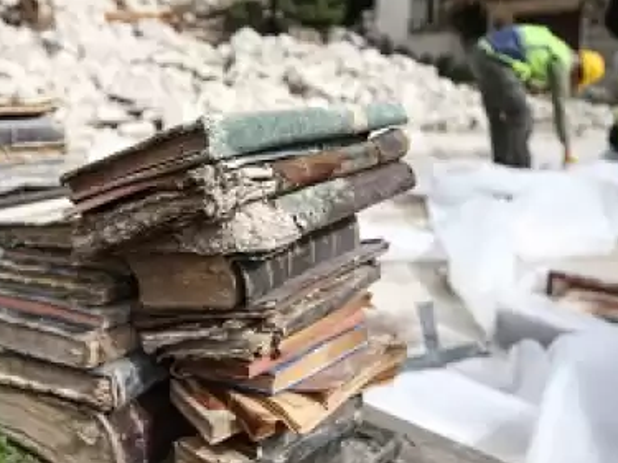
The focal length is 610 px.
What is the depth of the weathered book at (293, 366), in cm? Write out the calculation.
Edges: (198, 380), (367, 332)
Physical size ≈ 39.1 cm
Apparent size = sqrt((367 - 198)^2 + (380 - 332)^2) = 176 px
Depth = focal length * physical size / apparent size = 610 * 39.1 / 176 = 135.5 cm
